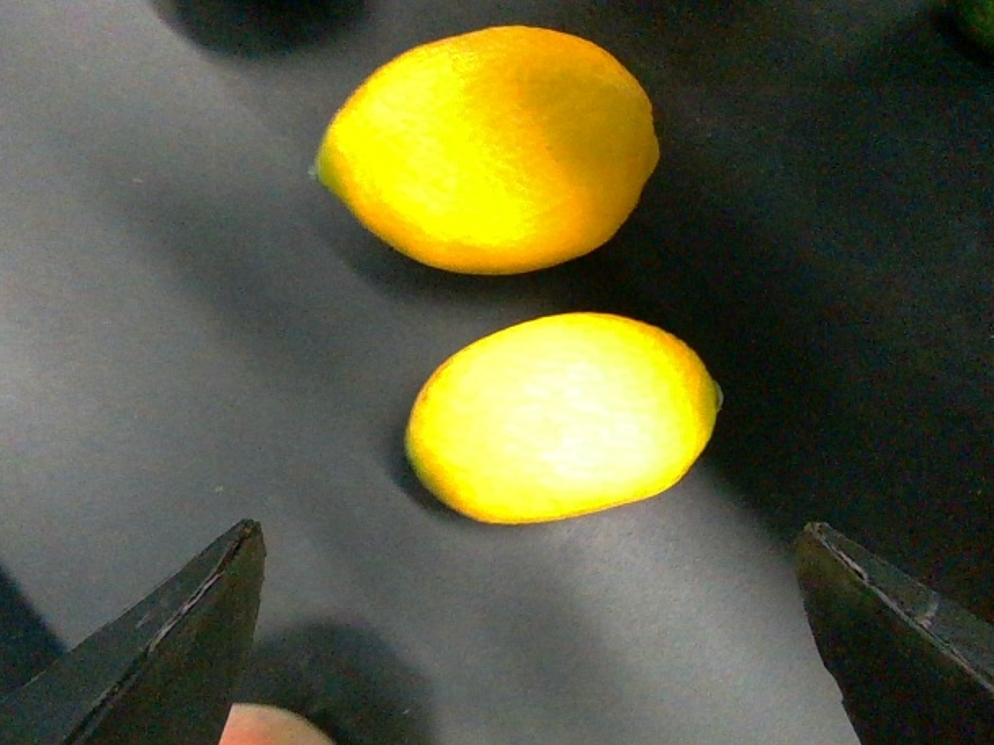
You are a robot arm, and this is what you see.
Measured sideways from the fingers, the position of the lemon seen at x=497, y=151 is 0.2 centimeters left.
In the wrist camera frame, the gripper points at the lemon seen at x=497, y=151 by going up.
